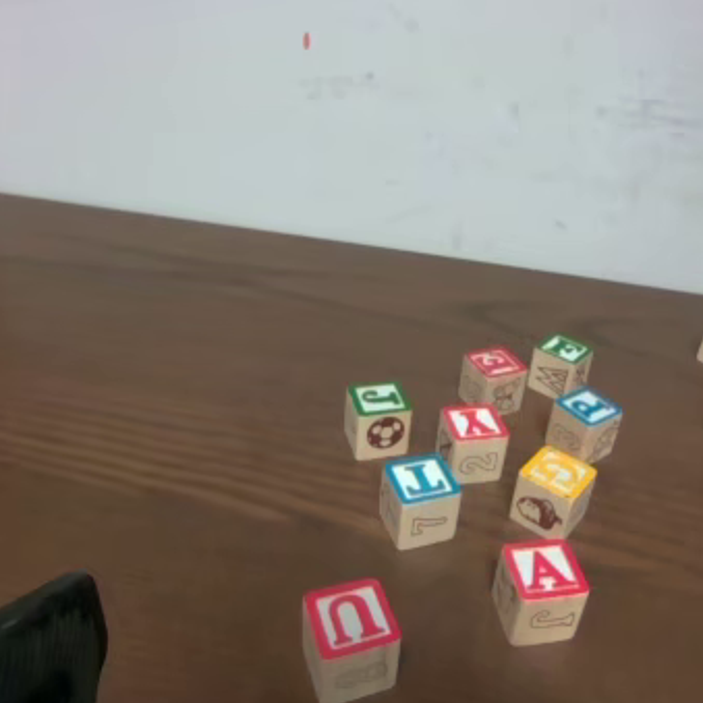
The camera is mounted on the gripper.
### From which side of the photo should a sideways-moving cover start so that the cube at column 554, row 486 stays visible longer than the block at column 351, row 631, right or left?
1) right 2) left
2

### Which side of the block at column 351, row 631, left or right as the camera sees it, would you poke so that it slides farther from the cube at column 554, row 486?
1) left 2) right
2

